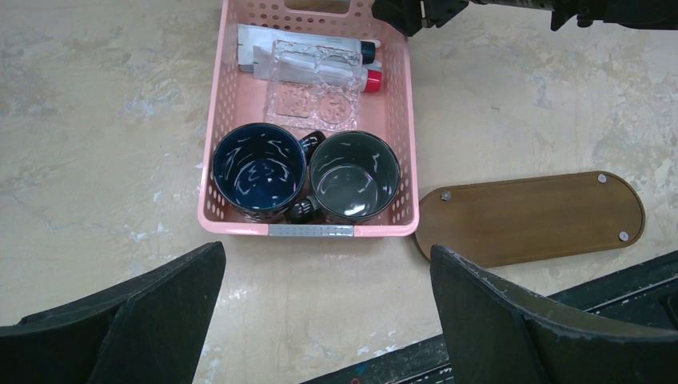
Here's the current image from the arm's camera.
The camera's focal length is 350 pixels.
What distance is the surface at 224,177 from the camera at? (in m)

about 0.338 meters

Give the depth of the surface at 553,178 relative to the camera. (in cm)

about 43.5 centimeters

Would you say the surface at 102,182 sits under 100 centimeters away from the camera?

yep

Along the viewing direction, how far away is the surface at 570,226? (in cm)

about 42.0 centimeters

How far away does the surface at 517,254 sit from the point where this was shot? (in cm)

about 40.5 centimeters

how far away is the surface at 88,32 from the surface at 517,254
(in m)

about 0.605 meters

